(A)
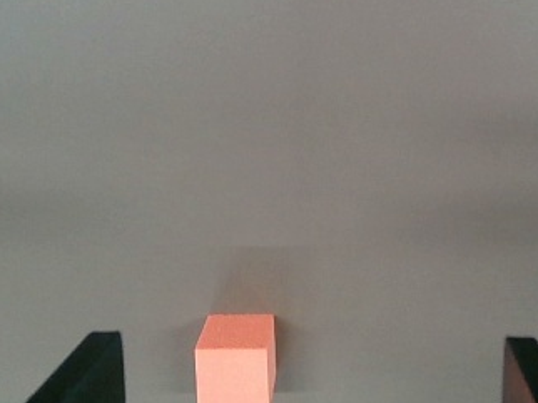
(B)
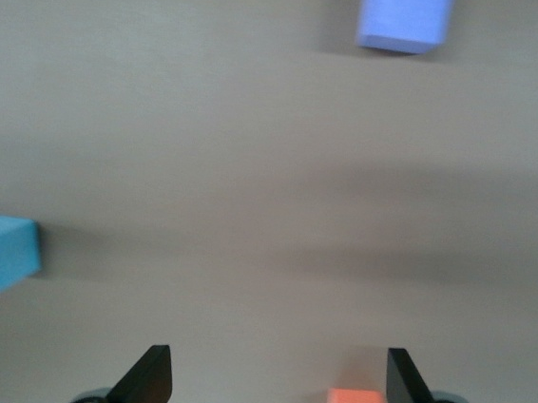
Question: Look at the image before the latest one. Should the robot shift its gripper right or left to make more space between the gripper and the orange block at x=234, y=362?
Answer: Right

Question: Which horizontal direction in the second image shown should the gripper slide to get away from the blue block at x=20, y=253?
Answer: Right

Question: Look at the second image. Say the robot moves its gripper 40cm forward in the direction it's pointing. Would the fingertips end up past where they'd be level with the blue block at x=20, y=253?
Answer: Yes

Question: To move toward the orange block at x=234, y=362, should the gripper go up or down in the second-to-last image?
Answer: Down

